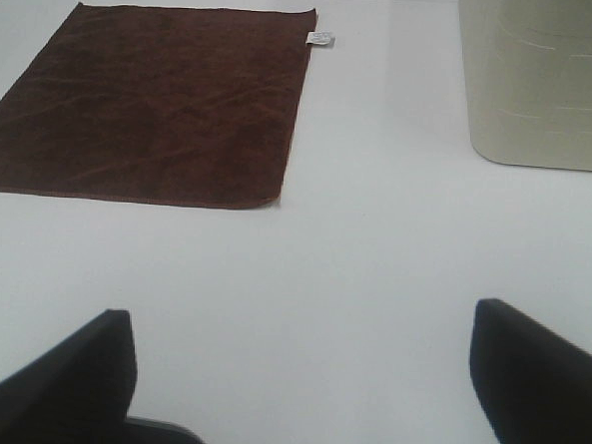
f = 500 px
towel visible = yes
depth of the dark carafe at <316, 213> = not in the image
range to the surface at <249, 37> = 0.62 metres
